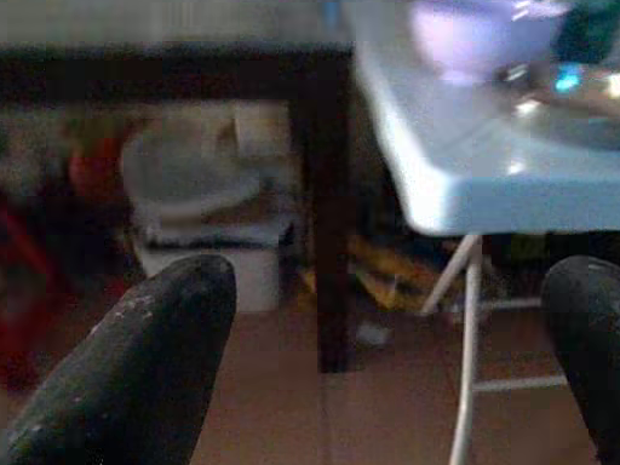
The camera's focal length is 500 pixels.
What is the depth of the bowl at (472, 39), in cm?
42.9
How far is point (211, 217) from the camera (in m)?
1.045
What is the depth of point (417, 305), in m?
1.011
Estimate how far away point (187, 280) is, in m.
0.082
